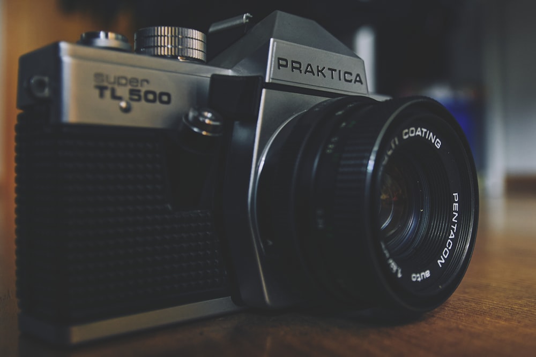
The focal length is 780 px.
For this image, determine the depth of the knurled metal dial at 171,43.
That's 22.8 centimeters.
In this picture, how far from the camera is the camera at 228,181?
Maybe 22.2 centimeters.
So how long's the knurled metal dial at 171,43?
2.1 centimeters end to end.
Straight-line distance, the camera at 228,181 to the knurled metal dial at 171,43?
It's about 4.4 centimeters.
